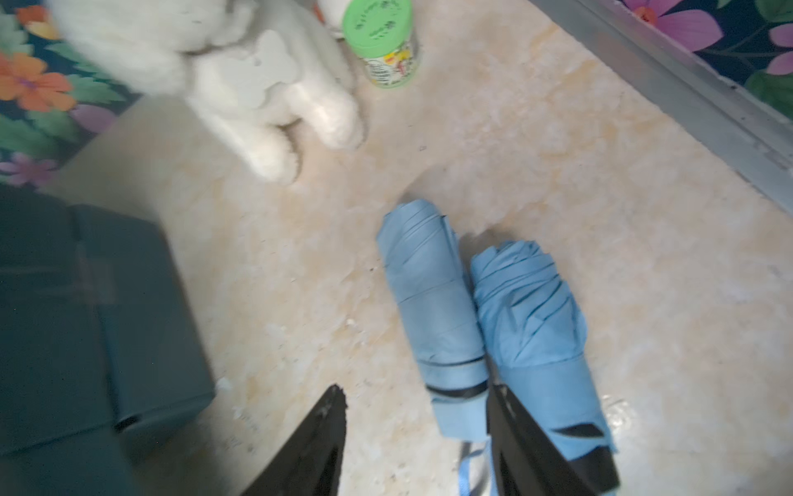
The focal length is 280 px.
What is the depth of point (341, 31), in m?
0.276
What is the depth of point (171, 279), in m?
0.298
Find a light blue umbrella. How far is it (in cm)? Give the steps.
Location: (416, 240)
Endpoints: (405, 331), (475, 313)
Apparent size = sqrt((475 - 405)**2 + (331 - 313)**2) = 72 px
Physical size ~ 5.1 cm
Depth = focal length * physical size / apparent size = 280 * 5.1 / 72 = 19.8 cm
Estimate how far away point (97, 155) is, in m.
0.395
